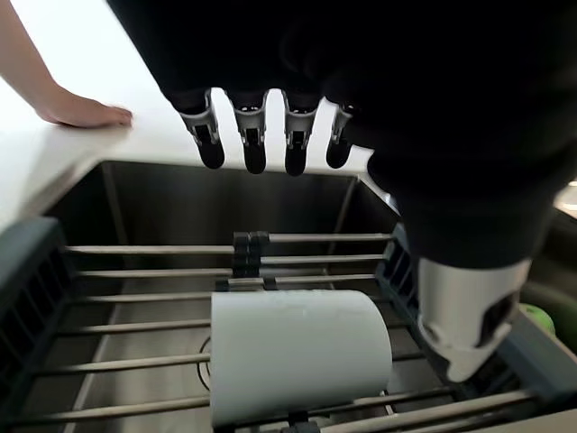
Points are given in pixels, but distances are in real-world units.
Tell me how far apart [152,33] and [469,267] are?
3.71 inches

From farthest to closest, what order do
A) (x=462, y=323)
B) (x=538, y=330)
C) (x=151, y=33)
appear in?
(x=538, y=330) → (x=462, y=323) → (x=151, y=33)

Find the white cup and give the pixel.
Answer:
(299, 353)

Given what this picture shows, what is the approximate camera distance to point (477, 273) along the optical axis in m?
0.073

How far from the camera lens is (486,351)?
10.3 cm

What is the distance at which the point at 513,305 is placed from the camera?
0.278 feet

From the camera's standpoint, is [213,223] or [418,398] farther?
[213,223]

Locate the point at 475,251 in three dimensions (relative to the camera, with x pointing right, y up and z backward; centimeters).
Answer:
(4.4, -0.5, -6.8)

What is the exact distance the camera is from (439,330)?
0.316ft

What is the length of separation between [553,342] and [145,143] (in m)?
0.568

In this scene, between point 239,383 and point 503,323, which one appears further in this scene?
point 239,383

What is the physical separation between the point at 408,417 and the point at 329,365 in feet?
0.144

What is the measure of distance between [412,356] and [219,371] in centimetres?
12.3

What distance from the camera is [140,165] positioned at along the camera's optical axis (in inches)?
15.14

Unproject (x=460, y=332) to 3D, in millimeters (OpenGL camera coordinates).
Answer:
(56, -34, -94)

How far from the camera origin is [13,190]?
31.4 cm

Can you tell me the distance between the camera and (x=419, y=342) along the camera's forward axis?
0.787 feet

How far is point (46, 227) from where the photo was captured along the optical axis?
176 mm
